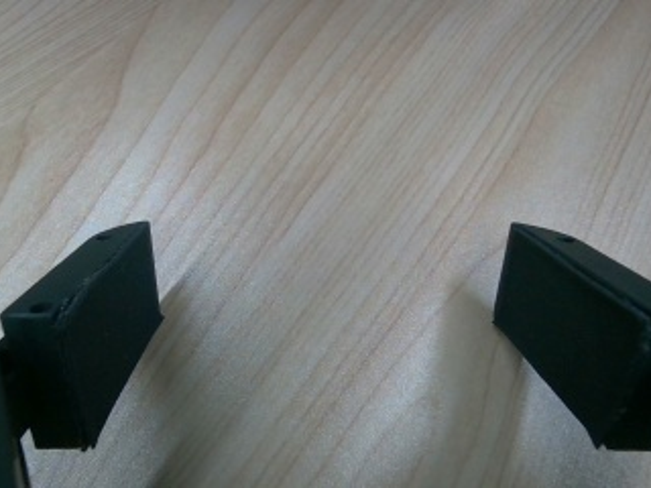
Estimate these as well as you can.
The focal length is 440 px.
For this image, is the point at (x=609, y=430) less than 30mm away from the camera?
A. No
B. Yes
A
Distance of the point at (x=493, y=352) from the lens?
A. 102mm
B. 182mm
A
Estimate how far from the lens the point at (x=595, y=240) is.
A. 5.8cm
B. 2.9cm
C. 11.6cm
C
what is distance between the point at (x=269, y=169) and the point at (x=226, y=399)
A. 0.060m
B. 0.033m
A
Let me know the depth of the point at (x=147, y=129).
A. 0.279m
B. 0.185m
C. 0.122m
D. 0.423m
C
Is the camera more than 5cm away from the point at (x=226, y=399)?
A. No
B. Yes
B
